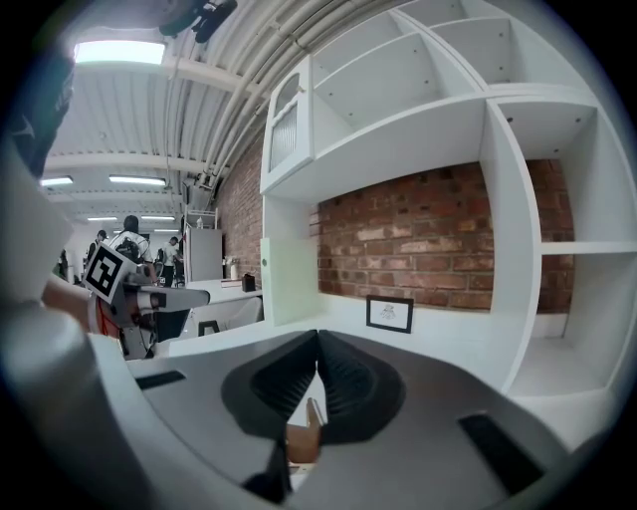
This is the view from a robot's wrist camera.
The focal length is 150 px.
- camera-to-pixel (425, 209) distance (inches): 17
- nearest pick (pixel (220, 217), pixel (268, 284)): pixel (268, 284)
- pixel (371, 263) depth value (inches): 23
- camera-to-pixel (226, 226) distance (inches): 85
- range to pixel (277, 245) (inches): 21
